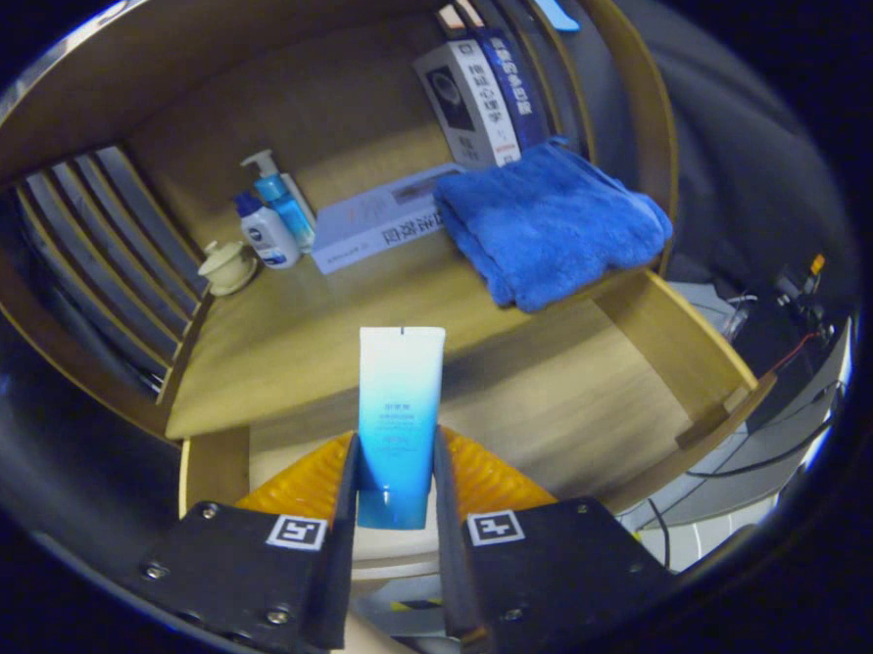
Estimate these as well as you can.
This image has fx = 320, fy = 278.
grip width for the soft white-to-blue plastic tube (metres) = 0.032
far object the blue towel vs the box seen at (x=387, y=215) = box
the soft white-to-blue plastic tube seen at (x=401, y=350) to the box seen at (x=387, y=215) straight line (metres) = 0.278
